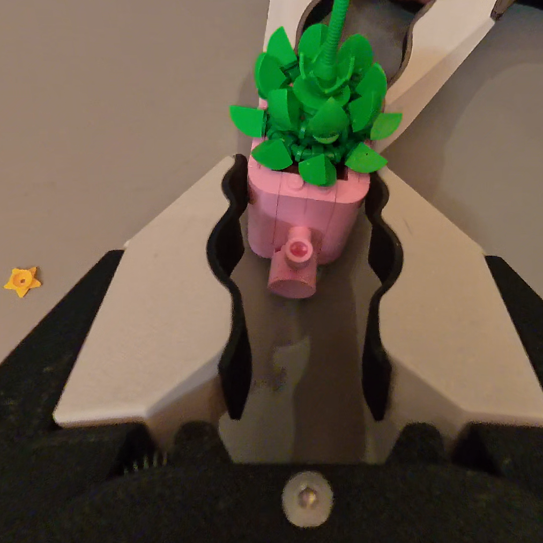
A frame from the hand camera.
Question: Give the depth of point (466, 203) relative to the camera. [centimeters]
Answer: about 18.9 centimeters

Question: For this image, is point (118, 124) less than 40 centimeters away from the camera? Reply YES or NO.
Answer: YES

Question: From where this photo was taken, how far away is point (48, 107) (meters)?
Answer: about 0.173 meters

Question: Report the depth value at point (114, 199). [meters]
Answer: about 0.167 meters

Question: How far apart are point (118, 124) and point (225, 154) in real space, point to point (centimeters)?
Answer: about 4.4 centimeters

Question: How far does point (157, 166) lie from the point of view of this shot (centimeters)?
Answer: about 17.3 centimeters

